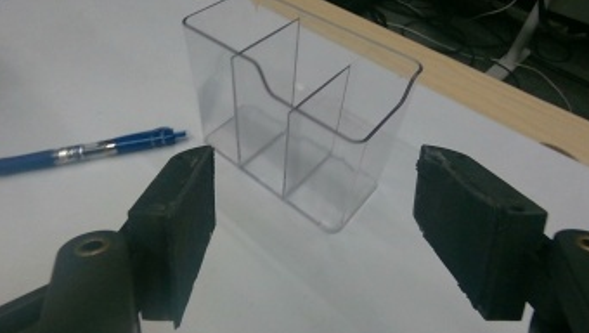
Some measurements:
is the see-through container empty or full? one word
Empty

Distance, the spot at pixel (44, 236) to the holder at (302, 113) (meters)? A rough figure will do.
0.18 metres.

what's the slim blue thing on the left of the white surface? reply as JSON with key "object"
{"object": "pen"}

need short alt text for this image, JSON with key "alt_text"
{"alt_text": "Two dark gripper fingers on either side of a clear divided plastic holder on a white tabletop"}

